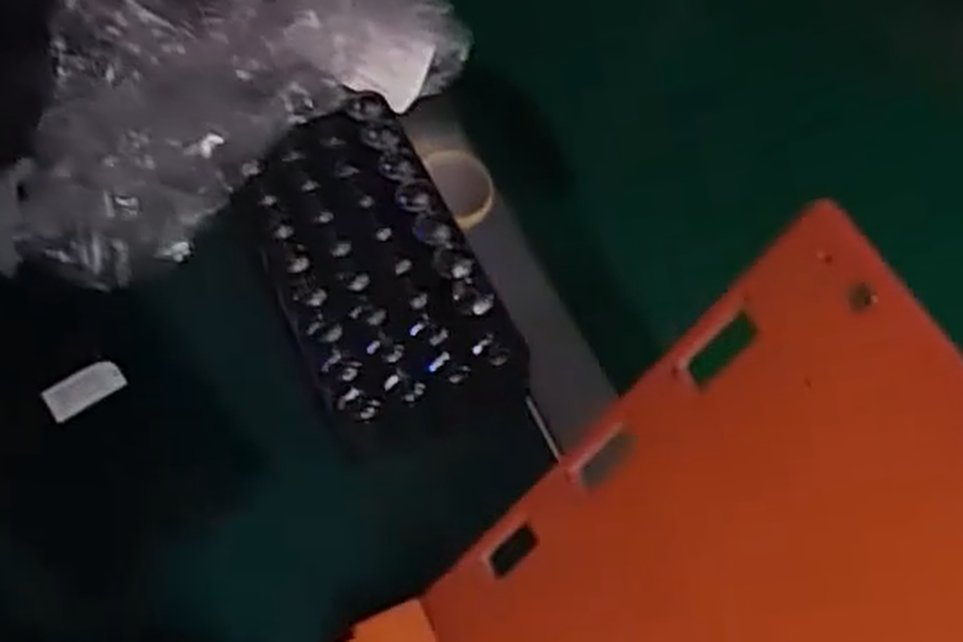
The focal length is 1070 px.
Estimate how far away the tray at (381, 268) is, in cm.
55.7
